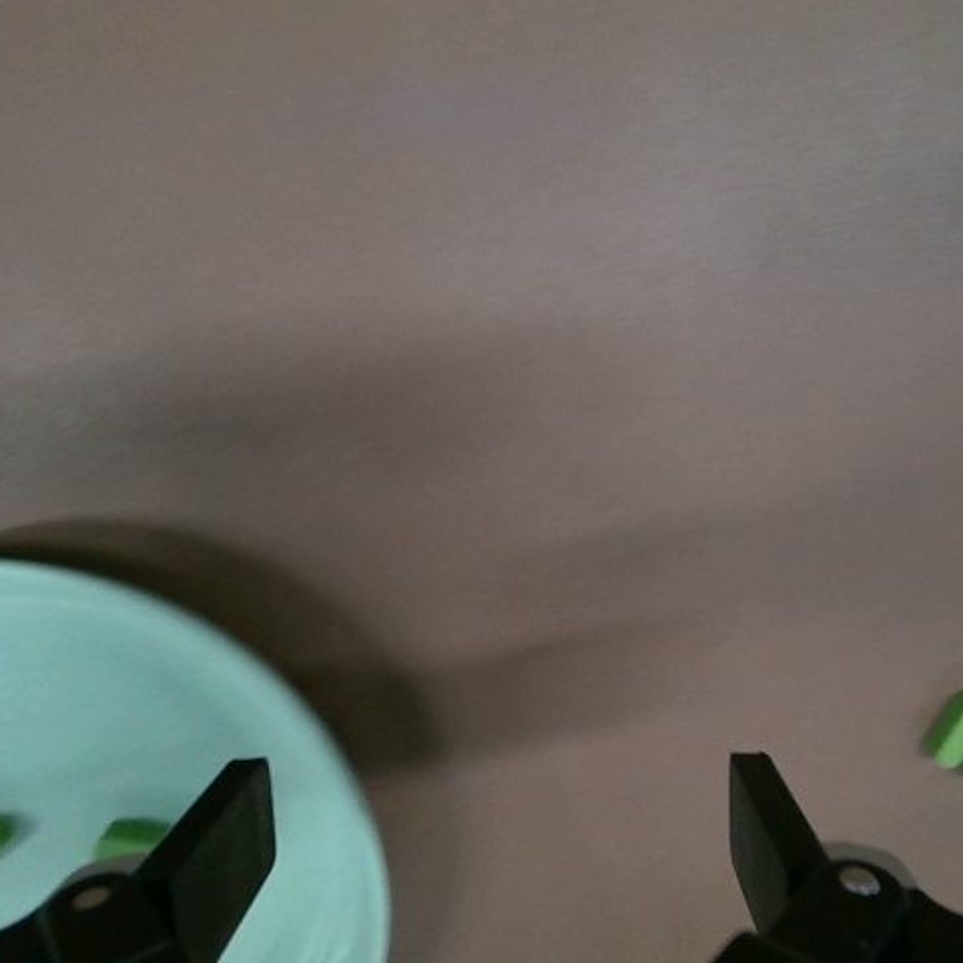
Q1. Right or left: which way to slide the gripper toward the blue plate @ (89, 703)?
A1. Left

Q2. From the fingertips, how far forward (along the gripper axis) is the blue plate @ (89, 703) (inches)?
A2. 2.0 in

